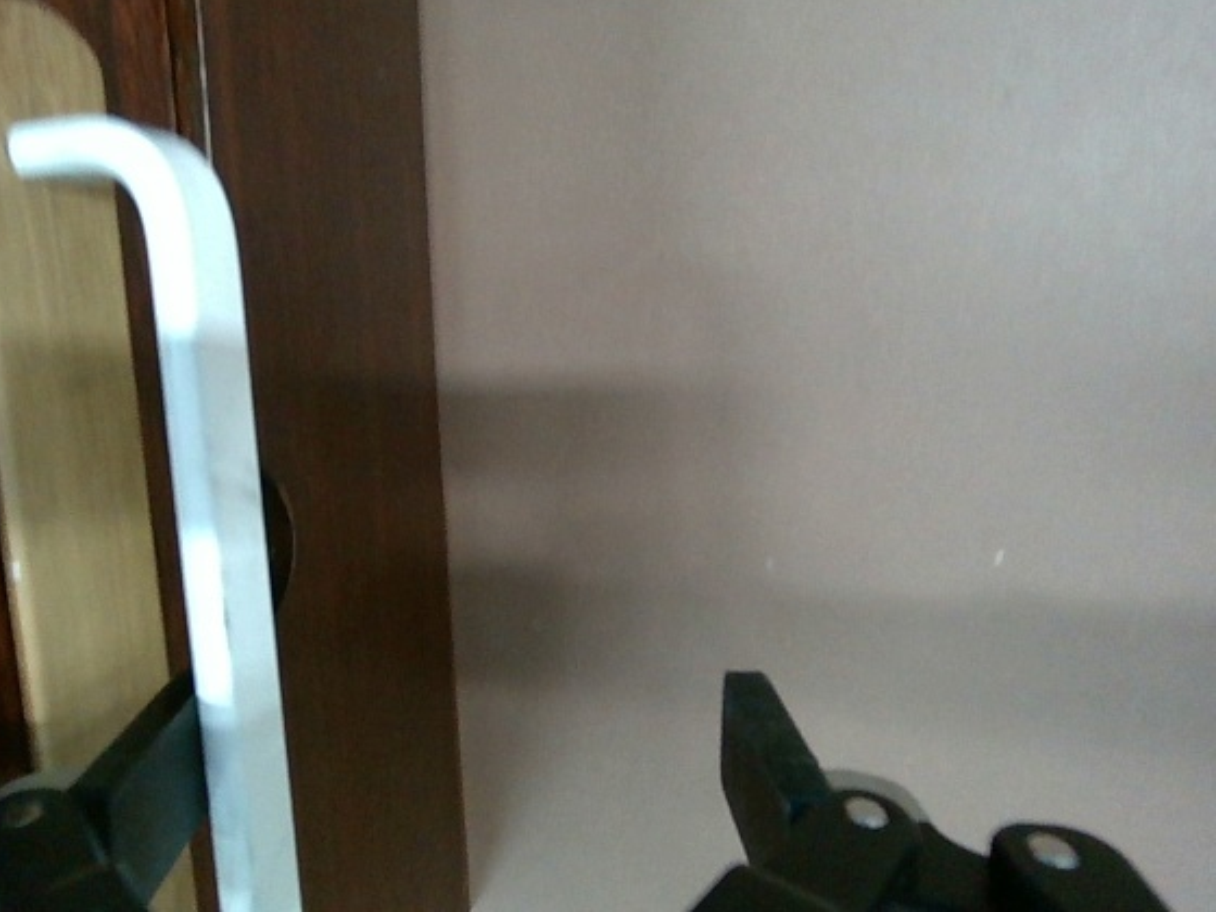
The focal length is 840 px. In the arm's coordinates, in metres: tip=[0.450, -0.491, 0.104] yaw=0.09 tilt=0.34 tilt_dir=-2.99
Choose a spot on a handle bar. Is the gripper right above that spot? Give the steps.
Handle bar: at (226, 563)
Where the gripper would land: (621, 548)
Offset right in the image ≈ -0.023 m
Offset up in the image ≈ 0.041 m
Image right, in the arm's axes = (cos(yaw), sin(yaw)) = (cos(0.09), sin(0.09)) = (0.996, 0.090)
Image up, in the arm's axes = (-sin(yaw), cos(yaw)) = (-0.090, 0.996)
Move = offset right × image right + offset up × image up = -0.023 × (0.996, 0.090) + 0.041 × (-0.090, 0.996) = (-0.027, 0.039) m
New position = tip + move = (0.450, -0.491) + (-0.027, 0.039) = (0.423, -0.452) m
Distance to move = √((-0.027)² + 0.039²) = 0.047 m
Lined up (within 0.02 m)? 0.047 ≥ 0.02, so no
